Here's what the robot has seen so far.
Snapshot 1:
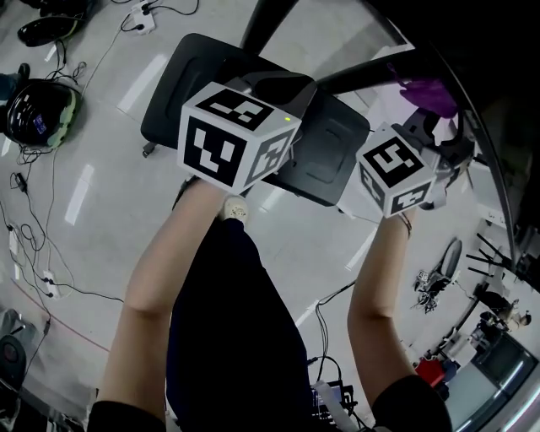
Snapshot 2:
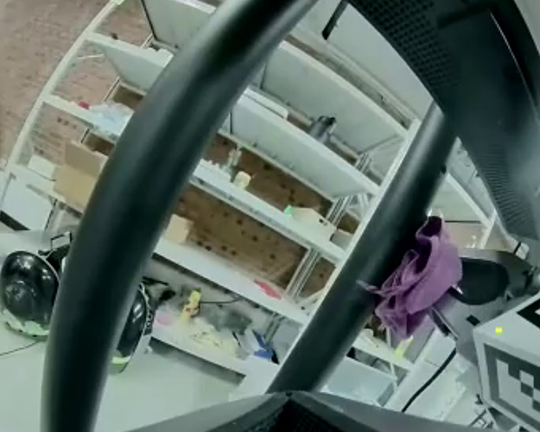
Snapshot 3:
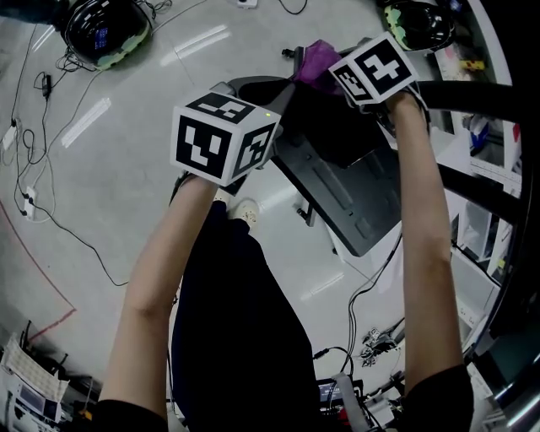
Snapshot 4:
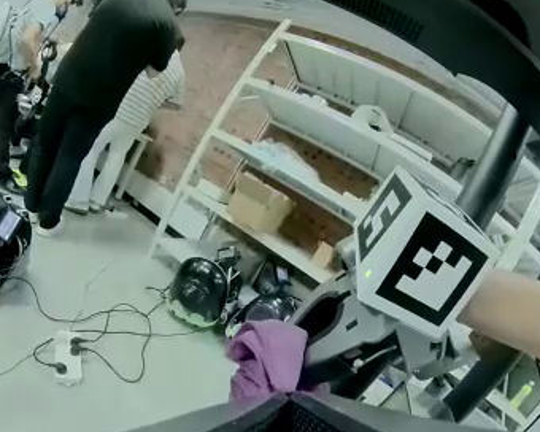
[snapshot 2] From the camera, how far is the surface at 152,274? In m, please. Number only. 1.70
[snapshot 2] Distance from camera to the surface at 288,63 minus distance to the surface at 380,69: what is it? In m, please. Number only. -0.37
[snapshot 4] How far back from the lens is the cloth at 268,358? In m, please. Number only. 0.15
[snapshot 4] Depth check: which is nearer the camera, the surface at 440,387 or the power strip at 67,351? power strip at 67,351
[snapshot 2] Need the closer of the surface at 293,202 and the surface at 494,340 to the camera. surface at 494,340
